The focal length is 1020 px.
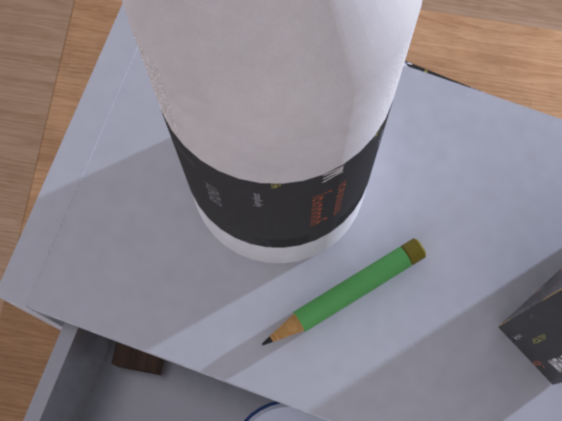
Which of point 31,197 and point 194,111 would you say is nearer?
point 194,111

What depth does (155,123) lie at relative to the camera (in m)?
0.524

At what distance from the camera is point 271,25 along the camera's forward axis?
0.258 meters

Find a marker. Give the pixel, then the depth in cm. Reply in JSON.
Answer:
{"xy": [350, 290], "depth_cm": 49.2}

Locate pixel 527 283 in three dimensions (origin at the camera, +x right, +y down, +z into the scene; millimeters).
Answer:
(122, 36, 503)

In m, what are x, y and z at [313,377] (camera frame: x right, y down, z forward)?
(0.016, 0.081, 0.493)

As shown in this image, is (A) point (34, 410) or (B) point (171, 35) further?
(A) point (34, 410)

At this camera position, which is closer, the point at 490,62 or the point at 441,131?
the point at 441,131

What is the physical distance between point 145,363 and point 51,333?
0.499 metres

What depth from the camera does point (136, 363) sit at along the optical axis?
603mm

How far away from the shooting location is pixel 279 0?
0.826ft

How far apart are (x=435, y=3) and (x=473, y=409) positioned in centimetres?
171.2

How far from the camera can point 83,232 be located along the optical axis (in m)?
0.511

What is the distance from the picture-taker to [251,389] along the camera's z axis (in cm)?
49.2

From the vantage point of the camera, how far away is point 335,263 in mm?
506

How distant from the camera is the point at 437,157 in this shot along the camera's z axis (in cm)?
51.9

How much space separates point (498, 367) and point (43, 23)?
1.772 metres

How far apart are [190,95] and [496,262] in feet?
0.861
